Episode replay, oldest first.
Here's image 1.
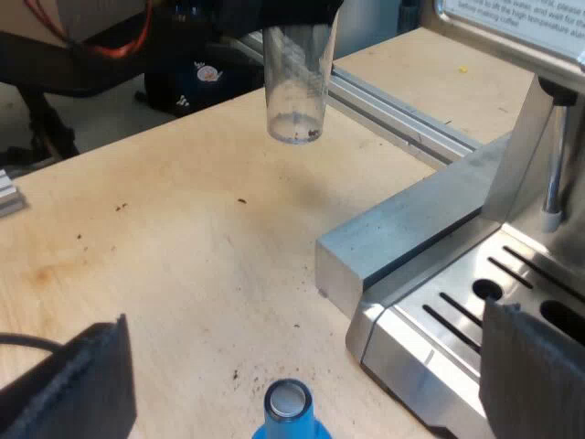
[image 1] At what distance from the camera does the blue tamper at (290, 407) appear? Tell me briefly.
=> 10.9 inches or so.
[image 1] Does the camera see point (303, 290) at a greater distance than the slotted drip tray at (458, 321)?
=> yes
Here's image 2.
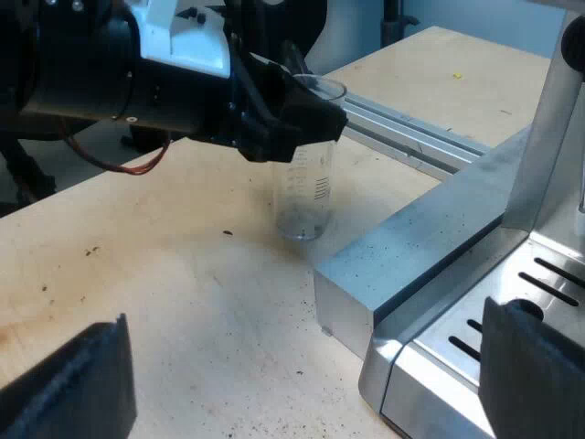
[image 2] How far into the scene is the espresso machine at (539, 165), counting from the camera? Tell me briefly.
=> 12.2 inches.
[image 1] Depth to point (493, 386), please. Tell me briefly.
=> About 4.1 inches from the camera.
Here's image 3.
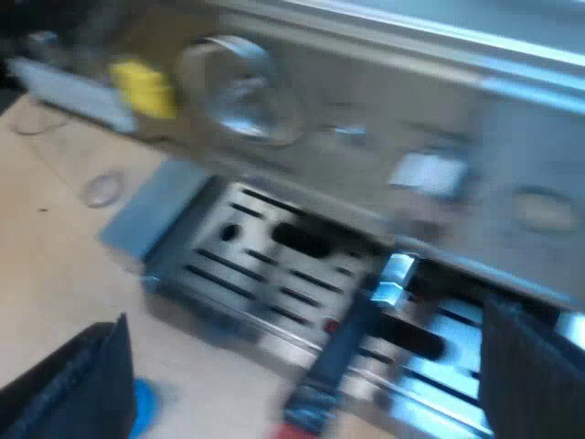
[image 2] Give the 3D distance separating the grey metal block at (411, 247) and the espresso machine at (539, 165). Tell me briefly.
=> 3.3 inches or so.
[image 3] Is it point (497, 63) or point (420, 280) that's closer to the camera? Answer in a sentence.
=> It looks like point (497, 63) is nearer.
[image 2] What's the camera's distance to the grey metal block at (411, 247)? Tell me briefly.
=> 13.4 inches or so.
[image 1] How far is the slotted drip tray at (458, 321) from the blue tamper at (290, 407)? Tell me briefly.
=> Roughly 4.5 inches.
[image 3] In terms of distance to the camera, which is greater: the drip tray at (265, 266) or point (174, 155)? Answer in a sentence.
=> The drip tray at (265, 266) is the farther one.
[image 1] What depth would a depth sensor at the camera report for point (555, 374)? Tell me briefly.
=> 3.3 inches, roughly.
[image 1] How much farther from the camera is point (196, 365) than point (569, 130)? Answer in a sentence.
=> It's 2.3 inches deeper.
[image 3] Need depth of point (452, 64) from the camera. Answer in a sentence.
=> I'd say 5.6 inches.
